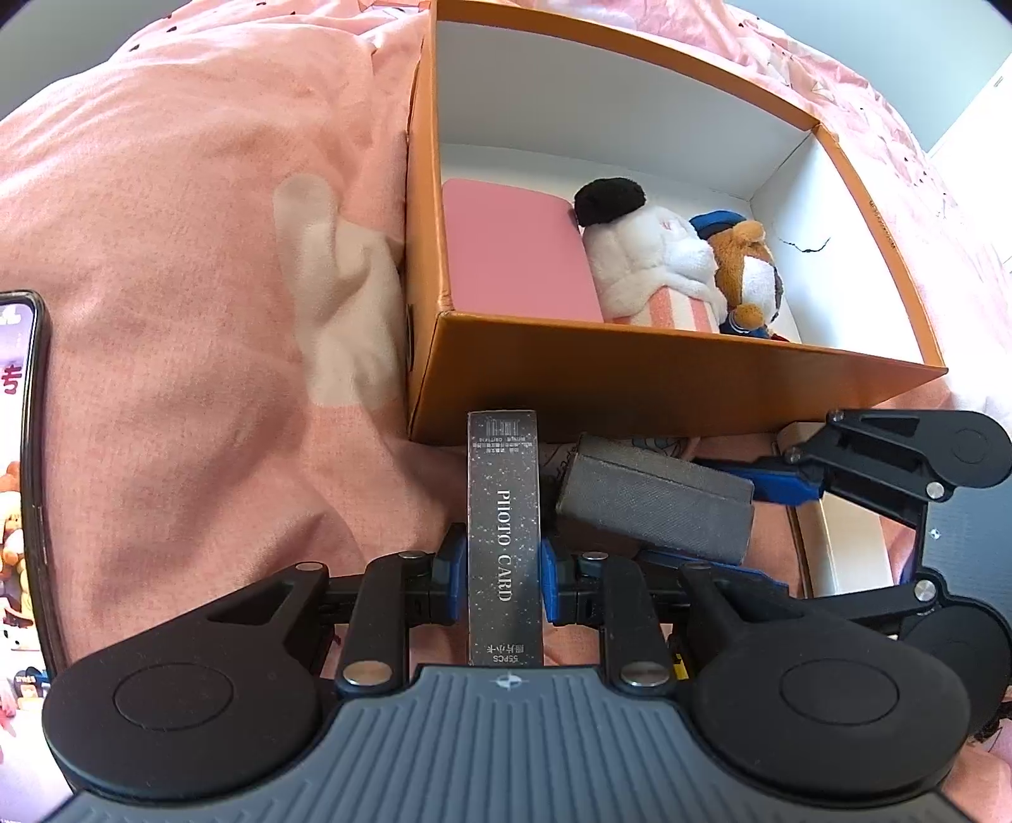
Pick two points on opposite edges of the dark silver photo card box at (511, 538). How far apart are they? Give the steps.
Physical size ≈ 2.1 cm
Edge pixels: (467, 540), (540, 538)
Apparent size = √((540 - 467)² + (540 - 538)²) = 73 px
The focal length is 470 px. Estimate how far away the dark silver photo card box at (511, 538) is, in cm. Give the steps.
Distance = focal length × physical size / apparent size = 470 × 2.1 / 73 = 13.5 cm
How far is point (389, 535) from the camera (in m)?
0.163
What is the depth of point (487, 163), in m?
0.278
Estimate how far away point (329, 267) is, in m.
0.179
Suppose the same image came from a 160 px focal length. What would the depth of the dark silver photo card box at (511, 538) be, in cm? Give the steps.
Distance = focal length × physical size / apparent size = 160 × 2.1 / 73 = 4.6 cm
